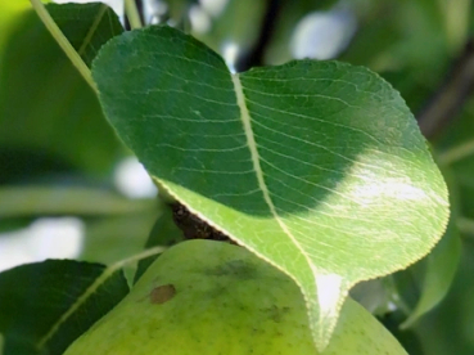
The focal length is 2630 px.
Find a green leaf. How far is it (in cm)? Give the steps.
Pixel: (281, 160)
Edge pixels: (96, 55), (433, 245)
Size in pixels = sqrt((433 - 96)**2 + (245 - 55)**2) = 387 px
Real size ~ 5.7 cm
Depth = focal length * real size / size in pixels = 2630 * 5.7 / 387 = 38.7 cm
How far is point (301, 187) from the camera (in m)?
0.382
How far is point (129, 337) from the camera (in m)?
0.420
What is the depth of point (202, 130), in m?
0.387
